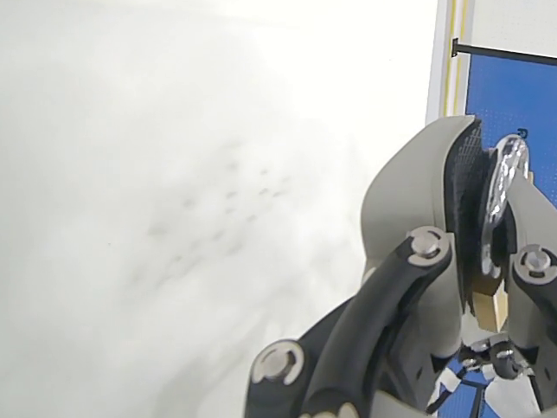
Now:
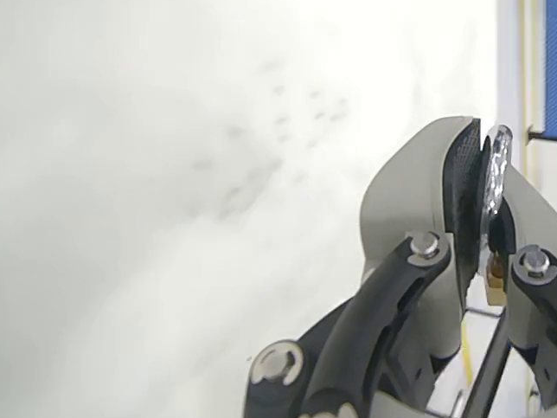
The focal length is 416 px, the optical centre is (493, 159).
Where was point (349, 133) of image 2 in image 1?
[287, 208]
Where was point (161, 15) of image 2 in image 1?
[153, 96]
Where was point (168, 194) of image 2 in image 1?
[120, 256]
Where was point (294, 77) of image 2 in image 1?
[250, 155]
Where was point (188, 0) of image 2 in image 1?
[177, 85]
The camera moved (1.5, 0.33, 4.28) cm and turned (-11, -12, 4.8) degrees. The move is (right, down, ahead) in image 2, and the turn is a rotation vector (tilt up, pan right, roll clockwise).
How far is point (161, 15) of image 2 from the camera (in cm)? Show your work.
In image 1: (153, 96)
Lens distortion: too large to triangulate
Estimated depth ≈ 15.8 cm
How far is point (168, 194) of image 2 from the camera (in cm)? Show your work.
In image 1: (120, 256)
Lens distortion: too large to triangulate
Estimated depth ≈ 17.3 cm
